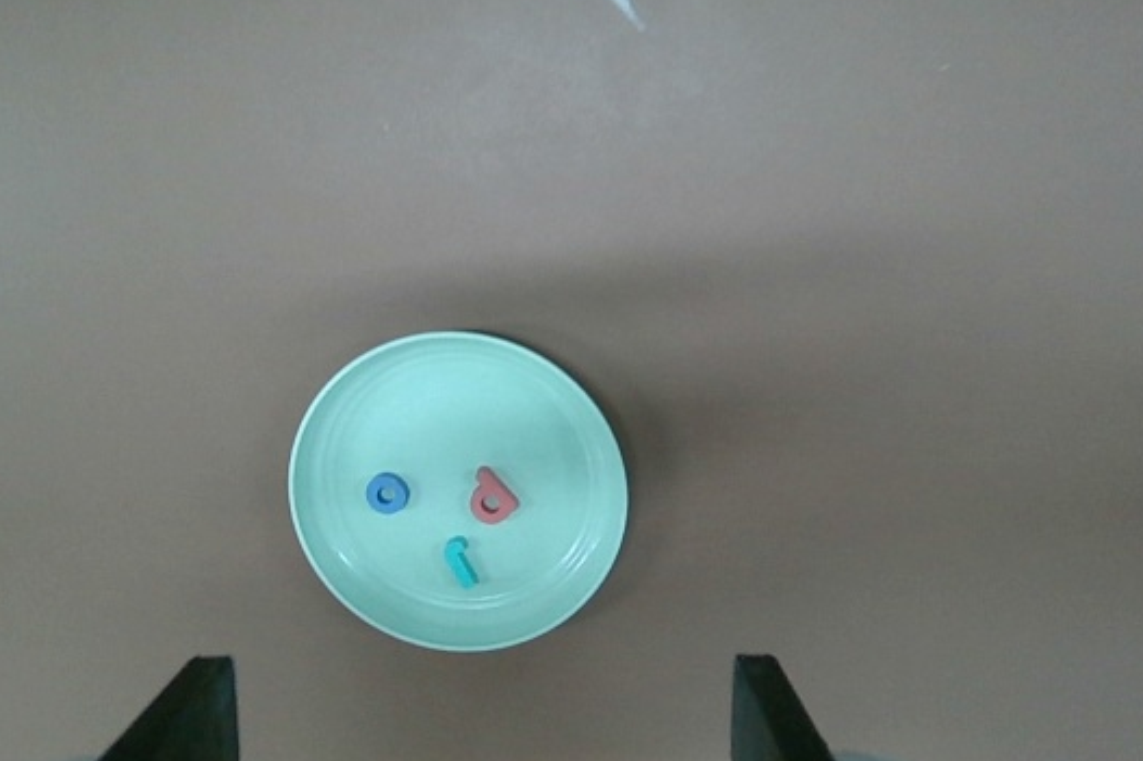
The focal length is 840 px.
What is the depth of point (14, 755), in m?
0.576
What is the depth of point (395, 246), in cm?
48.0
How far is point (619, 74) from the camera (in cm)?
45.1
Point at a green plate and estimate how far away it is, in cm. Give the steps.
Pixel: (430, 410)
Edge pixels: (291, 491), (625, 491)
Size in the image = 625 - 291 = 334 px
Actual size ≈ 19.5 cm
Depth = focal length · actual size / size in the image = 840 · 19.5 / 334 = 49.0 cm
